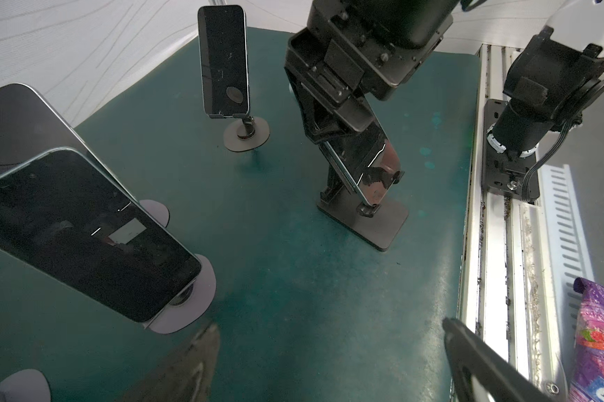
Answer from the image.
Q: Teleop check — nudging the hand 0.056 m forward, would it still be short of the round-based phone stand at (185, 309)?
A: Yes
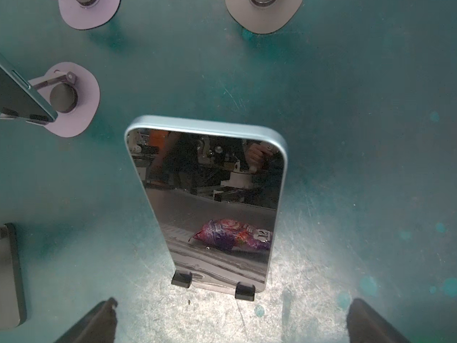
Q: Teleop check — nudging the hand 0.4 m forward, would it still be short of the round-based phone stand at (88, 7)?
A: No
